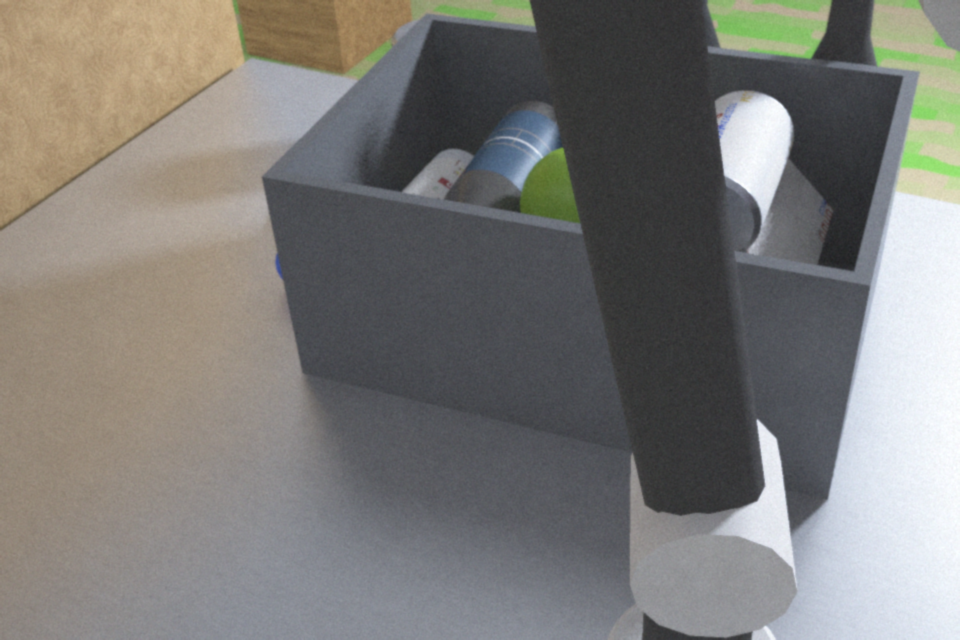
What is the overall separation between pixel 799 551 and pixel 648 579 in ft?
0.743

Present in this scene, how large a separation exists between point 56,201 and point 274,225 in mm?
391

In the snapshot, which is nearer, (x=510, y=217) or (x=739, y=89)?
(x=510, y=217)

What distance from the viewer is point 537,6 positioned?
14.23 inches

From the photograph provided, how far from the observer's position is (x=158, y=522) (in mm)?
734

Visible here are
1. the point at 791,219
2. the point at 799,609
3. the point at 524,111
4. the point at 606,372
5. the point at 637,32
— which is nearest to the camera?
the point at 637,32

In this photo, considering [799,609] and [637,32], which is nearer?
[637,32]

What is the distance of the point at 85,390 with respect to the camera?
2.753 ft

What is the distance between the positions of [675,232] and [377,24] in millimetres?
2393

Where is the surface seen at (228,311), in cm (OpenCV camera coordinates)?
(-20.0, -0.7, 90.4)

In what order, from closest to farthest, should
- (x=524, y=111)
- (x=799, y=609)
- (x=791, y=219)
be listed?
1. (x=799, y=609)
2. (x=791, y=219)
3. (x=524, y=111)

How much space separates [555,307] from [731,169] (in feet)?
0.472

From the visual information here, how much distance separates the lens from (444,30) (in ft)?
2.983

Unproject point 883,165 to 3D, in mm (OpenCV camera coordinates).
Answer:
(250, -96, 702)

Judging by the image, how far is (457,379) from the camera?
0.780 m

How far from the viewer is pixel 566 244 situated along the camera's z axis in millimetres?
672

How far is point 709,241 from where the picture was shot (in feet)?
1.328

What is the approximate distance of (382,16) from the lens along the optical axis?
2.684 m

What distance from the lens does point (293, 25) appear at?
2.594 m

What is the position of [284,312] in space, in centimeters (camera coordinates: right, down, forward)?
(-15.5, -0.6, 89.9)

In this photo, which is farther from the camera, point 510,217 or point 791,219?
point 791,219

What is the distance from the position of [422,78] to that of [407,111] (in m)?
0.034

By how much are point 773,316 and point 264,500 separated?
345mm
